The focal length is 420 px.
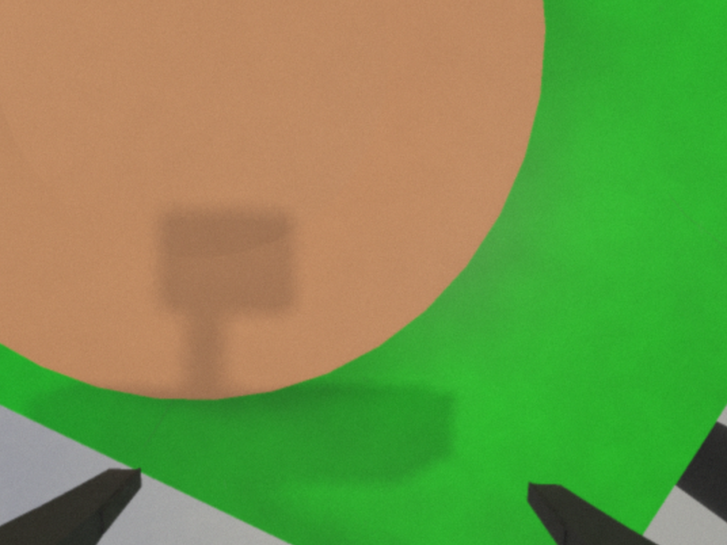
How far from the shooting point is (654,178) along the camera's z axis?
184mm

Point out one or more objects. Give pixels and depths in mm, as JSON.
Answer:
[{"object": "plate", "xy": [209, 152], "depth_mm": 165}]

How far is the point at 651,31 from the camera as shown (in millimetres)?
179

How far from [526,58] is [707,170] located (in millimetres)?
93

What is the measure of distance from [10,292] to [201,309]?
73mm

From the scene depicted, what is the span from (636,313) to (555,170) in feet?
0.234

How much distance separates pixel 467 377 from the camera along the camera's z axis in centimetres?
18.6

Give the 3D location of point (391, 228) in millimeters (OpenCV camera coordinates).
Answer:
(10, -17, 167)

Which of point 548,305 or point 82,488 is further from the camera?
point 548,305

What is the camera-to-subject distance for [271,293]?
0.545 ft

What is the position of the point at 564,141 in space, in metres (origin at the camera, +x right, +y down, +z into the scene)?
(0.082, -0.053, 0.180)

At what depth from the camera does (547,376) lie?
0.188 m

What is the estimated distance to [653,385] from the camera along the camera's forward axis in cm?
19.2

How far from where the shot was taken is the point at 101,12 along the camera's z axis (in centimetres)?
15.8

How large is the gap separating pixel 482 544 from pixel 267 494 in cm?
10.0

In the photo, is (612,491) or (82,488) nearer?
(82,488)

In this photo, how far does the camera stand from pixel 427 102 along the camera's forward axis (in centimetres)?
16.5
